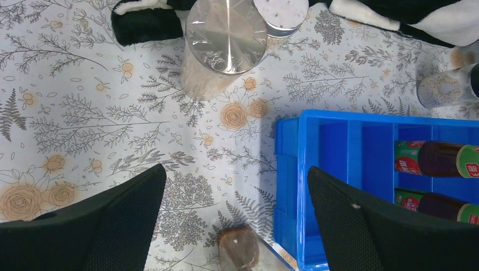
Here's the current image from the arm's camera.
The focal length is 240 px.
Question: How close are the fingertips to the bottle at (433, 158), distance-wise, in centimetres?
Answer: 31.6

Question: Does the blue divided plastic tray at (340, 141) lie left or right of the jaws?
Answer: right

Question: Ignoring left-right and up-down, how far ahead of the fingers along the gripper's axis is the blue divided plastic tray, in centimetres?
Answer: 14.0

